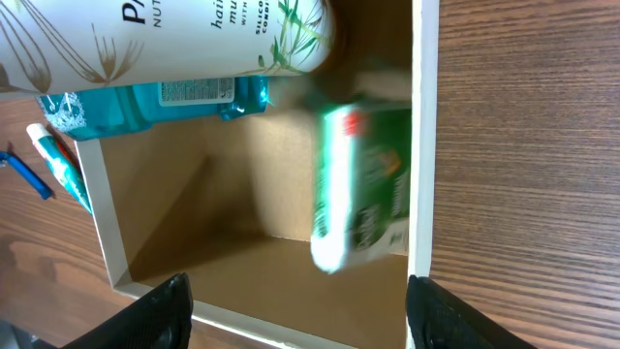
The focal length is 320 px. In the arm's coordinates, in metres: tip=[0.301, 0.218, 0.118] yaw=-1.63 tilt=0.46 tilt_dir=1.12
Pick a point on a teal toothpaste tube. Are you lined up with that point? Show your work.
Teal toothpaste tube: pixel (65, 171)
Where the gripper would land: (366, 209)
Error right in the image ≈ -0.354 m
Error up in the image ≈ -0.029 m (measured parallel to the ground, though from here the point appears above the landing spot)
Image right, in the arm's axes = (cos(yaw), sin(yaw)) = (cos(-1.63), sin(-1.63)) = (-0.059, -0.998)
Image up, in the arm's axes = (-sin(yaw), cos(yaw)) = (0.998, -0.059)
Move = error right · image right + error up · image up = -0.354 · (-0.059, -0.998) + (-0.029) · (0.998, -0.059) = (-0.008, 0.355) m
Goal = tip + move = (0.301, 0.218) + (-0.008, 0.355) = (0.293, 0.573) m
Distance to move = √((-0.008)² + 0.355²) = 0.355 m
Lined up (within 0.02 m)? 0.355 ≥ 0.02, so no
